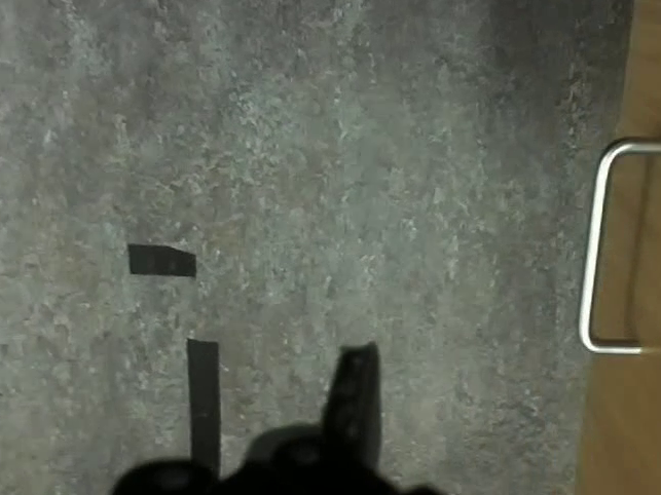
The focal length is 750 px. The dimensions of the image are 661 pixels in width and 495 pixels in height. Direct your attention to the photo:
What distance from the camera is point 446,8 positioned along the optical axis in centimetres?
102.8

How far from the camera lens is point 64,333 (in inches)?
48.88

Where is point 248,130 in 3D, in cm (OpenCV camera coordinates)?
(-11.4, -16.6, 110.8)

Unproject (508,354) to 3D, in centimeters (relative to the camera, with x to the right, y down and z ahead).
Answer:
(28.8, 17.4, 119.3)

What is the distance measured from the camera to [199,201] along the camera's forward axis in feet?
3.77

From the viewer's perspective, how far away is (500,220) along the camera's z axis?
1.12m

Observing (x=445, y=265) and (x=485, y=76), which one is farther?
(x=445, y=265)

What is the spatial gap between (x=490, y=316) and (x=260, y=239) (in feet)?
1.24

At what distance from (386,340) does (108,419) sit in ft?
1.57

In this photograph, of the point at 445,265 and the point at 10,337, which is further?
the point at 10,337

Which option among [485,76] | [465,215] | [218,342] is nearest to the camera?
[485,76]

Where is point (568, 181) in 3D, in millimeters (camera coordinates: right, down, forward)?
(354, -100, 1092)

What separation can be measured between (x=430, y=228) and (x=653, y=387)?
809 millimetres

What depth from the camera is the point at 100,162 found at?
44.89 inches

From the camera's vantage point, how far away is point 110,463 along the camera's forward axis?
4.329ft

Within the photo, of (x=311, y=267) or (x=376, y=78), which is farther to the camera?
(x=311, y=267)

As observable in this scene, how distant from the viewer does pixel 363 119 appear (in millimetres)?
1088

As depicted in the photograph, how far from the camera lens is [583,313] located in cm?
35.3

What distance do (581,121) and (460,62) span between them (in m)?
0.20

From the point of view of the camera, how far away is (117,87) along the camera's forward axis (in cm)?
110.2

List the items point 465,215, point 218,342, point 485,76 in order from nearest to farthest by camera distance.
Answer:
1. point 485,76
2. point 465,215
3. point 218,342

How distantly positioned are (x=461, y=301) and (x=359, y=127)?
1.026 ft

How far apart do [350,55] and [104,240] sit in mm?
460
